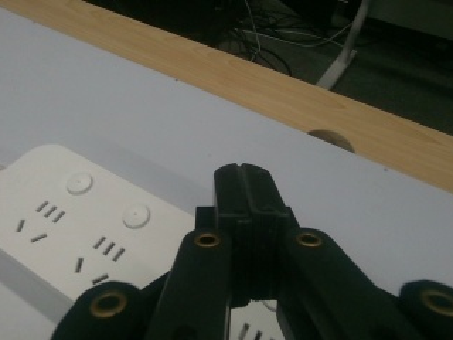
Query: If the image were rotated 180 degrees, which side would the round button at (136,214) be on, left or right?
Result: right
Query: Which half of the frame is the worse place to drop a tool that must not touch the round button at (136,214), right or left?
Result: left
